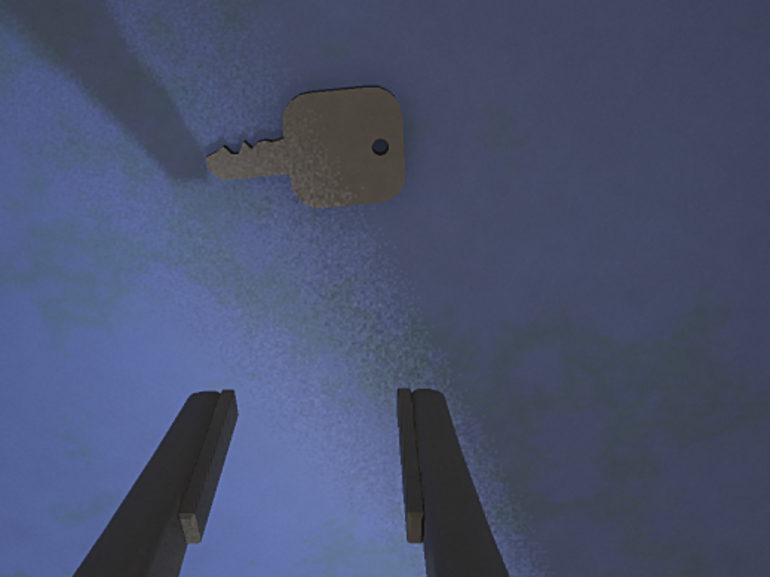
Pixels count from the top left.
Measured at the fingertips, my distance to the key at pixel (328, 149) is 6 cm.
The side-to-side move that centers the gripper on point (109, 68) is 5 cm left.
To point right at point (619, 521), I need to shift 10 cm right and 10 cm down.
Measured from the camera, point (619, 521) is 18 cm away.
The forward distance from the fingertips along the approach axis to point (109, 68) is 5 cm.
